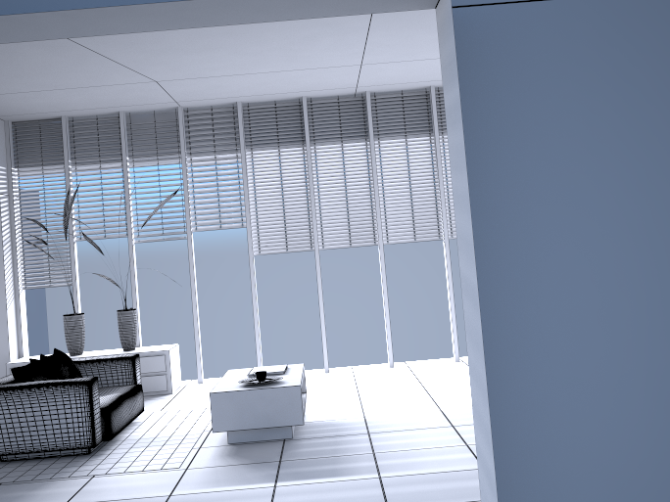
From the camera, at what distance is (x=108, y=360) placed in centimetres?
756

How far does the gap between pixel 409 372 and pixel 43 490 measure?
4.48 metres

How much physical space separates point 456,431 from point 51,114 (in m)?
5.80

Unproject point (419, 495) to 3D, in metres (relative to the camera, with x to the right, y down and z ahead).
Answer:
(0.44, 1.28, 4.62)

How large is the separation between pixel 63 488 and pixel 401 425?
7.90ft

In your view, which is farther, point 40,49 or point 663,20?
point 40,49

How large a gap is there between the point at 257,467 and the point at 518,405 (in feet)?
8.61

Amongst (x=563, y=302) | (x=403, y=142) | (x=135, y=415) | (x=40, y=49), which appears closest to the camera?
(x=563, y=302)

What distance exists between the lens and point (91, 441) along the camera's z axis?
6160 millimetres

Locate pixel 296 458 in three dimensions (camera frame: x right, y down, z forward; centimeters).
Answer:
(-25, 134, 567)

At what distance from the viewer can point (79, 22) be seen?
3.09m

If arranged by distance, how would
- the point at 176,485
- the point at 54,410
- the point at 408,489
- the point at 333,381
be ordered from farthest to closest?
the point at 333,381
the point at 54,410
the point at 176,485
the point at 408,489

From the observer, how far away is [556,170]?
3314 mm

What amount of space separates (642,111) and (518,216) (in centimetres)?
63

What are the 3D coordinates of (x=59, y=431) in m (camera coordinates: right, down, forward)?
(-1.95, 1.27, 6.15)

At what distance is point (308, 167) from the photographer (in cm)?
949

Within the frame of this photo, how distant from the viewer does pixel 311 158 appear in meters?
9.49

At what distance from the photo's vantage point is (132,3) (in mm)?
3292

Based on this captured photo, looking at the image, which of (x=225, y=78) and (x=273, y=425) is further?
(x=225, y=78)

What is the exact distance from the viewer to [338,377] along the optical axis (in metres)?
9.11

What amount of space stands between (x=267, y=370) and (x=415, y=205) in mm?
3380

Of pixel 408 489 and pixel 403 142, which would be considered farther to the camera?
pixel 403 142

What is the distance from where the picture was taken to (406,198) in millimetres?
9621
